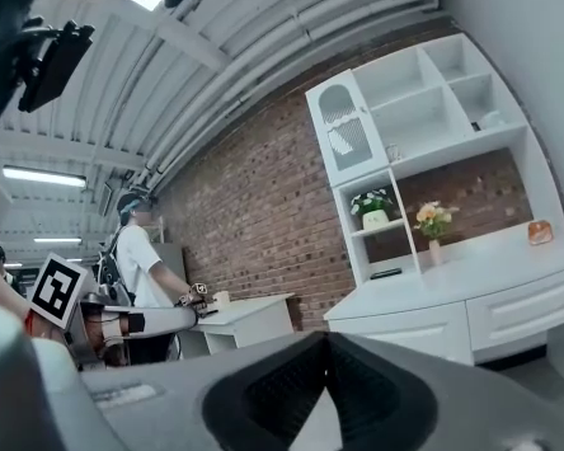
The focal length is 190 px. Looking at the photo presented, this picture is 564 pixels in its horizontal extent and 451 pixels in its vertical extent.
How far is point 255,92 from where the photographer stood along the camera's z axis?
5.379 ft

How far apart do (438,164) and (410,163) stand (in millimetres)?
228

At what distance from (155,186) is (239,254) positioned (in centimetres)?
234.1

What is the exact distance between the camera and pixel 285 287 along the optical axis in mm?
1441

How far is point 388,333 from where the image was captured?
41.0cm

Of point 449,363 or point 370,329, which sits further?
point 370,329

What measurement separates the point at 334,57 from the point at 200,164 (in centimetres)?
183.9

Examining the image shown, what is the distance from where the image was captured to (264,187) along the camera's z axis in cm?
161.9

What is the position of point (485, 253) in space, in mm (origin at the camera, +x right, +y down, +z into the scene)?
(898, 117, 550)

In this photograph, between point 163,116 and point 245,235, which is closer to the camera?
point 245,235

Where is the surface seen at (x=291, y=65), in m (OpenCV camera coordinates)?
(0.016, -1.366, 1.399)

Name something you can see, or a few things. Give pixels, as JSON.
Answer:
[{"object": "wide drawer", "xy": [548, 291]}]

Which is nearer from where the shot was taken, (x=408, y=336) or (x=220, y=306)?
(x=408, y=336)

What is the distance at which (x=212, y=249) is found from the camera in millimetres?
2015

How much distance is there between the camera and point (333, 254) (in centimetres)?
122.1

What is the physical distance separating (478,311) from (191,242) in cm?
254.8

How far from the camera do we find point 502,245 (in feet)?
1.780

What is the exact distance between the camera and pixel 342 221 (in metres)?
0.883
